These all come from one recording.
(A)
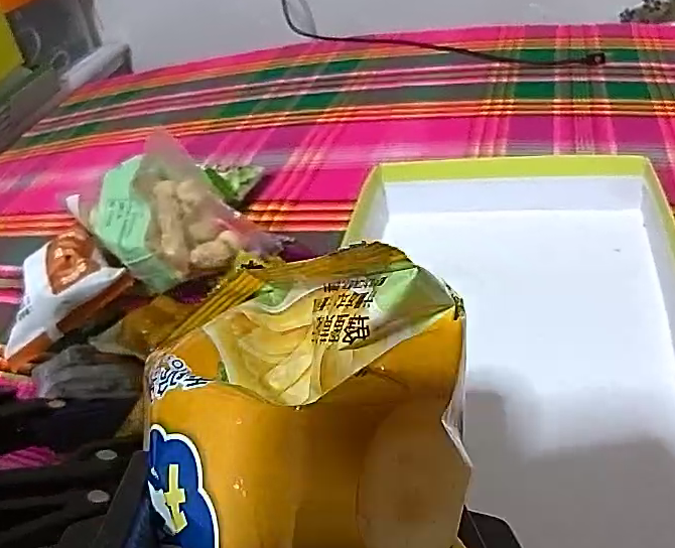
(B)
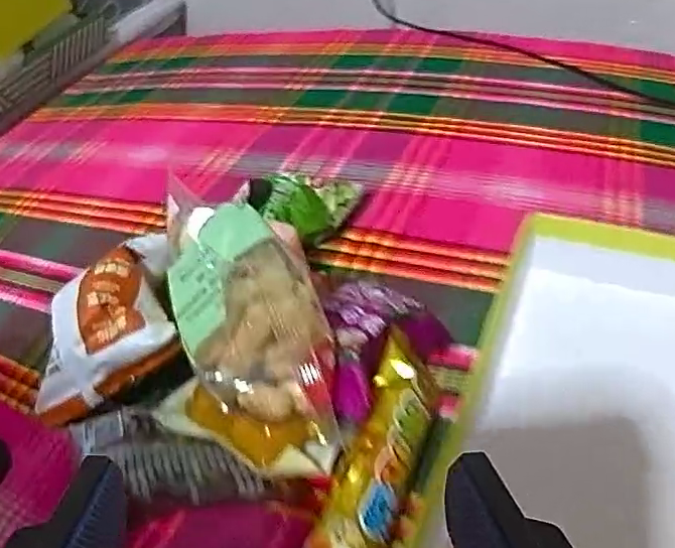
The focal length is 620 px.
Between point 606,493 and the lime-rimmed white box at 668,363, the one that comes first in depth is point 606,493.
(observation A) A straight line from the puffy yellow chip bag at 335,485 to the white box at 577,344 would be 20.0 centimeters long.
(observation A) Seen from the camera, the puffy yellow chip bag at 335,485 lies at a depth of 7.8 centimeters.
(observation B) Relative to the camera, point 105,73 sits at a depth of 62.7 centimeters.
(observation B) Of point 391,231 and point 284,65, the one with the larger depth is point 284,65.
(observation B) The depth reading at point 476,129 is 40.9 centimeters.
